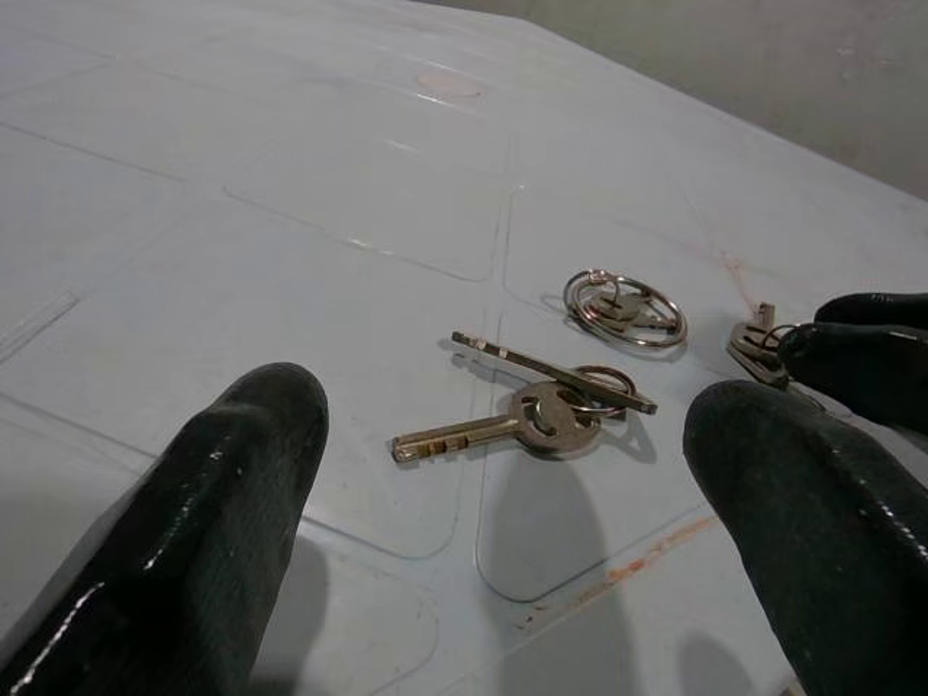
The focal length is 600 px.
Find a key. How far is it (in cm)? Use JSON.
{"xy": [611, 395], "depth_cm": 16.5}
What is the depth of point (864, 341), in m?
0.162
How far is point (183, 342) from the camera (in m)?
0.152
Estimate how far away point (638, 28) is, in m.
0.899
